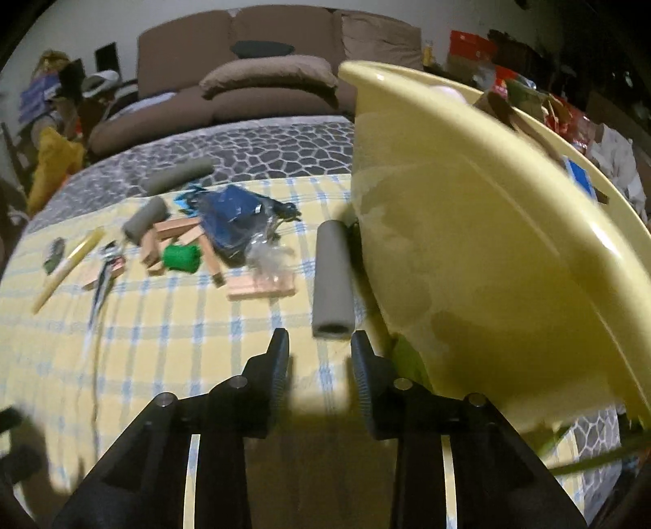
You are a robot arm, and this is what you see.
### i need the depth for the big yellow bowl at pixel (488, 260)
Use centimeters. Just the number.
5.4

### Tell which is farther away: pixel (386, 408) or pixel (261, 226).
pixel (261, 226)

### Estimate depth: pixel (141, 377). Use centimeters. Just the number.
13.6

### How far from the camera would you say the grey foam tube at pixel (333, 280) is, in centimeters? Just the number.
17.3

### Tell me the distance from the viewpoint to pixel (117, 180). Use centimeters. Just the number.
30.8

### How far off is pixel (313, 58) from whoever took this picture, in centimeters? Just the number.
74.8

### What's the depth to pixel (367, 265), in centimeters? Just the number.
17.3

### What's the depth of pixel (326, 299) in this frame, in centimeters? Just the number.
16.4

